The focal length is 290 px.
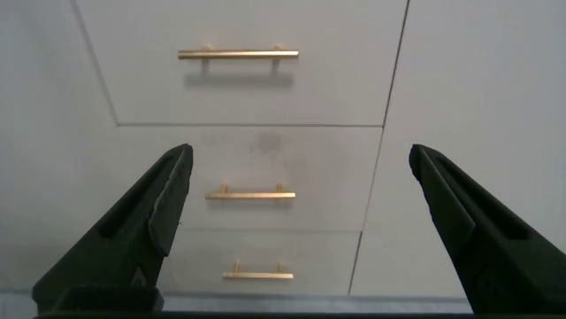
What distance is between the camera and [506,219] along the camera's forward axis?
0.271 ft

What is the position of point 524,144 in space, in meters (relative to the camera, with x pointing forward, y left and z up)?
(0.467, -0.403, 0.022)

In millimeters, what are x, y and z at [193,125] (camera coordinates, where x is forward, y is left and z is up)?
(435, 133, 50)

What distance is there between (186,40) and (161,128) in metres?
0.142

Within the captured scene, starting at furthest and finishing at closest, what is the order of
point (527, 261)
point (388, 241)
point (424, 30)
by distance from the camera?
point (388, 241) > point (424, 30) > point (527, 261)

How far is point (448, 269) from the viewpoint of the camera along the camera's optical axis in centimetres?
68.2

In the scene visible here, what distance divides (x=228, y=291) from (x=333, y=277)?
0.924 feet

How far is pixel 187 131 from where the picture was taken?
1.447 ft

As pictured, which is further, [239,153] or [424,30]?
[239,153]

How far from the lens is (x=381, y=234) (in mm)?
600

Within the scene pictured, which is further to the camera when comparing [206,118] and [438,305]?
[438,305]

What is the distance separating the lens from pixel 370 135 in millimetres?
451

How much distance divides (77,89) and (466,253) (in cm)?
48.1

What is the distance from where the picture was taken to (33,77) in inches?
15.40

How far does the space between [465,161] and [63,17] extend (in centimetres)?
62.3

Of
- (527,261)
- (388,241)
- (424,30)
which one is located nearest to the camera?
(527,261)

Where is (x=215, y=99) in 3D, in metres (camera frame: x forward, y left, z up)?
(0.409, 0.093, 0.084)

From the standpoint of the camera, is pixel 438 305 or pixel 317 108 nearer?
pixel 317 108

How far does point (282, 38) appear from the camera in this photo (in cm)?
36.3

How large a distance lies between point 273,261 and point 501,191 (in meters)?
0.481

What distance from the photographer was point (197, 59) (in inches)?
14.81

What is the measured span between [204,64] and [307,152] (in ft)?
0.675

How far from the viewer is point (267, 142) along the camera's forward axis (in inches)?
17.92
